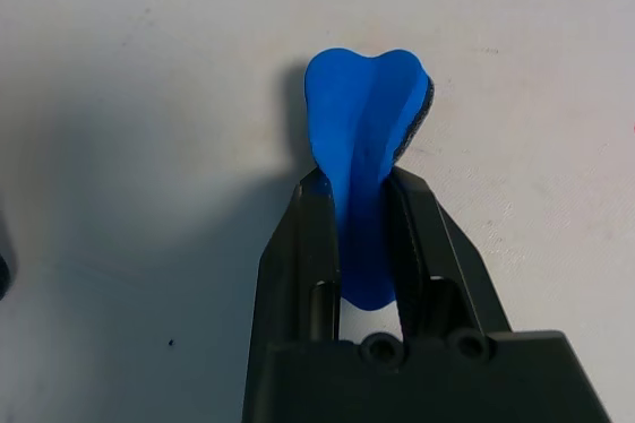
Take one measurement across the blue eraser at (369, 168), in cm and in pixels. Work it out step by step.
Real size ≈ 7.5 cm
Edges: (369, 57), (369, 310)
Size in the image = 310 − 57 = 253 px
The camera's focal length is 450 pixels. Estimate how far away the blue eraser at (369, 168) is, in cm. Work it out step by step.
Distance from the camera = focal length × real size ÷ size in the image = 450 × 7.5 ÷ 253 = 13.3 cm
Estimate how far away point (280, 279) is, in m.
0.087
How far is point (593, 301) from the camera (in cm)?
15.3
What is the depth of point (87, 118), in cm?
15.5
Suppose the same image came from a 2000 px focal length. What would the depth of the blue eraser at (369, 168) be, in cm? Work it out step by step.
Distance from the camera = focal length × real size ÷ size in the image = 2000 × 7.5 ÷ 253 = 59.3 cm
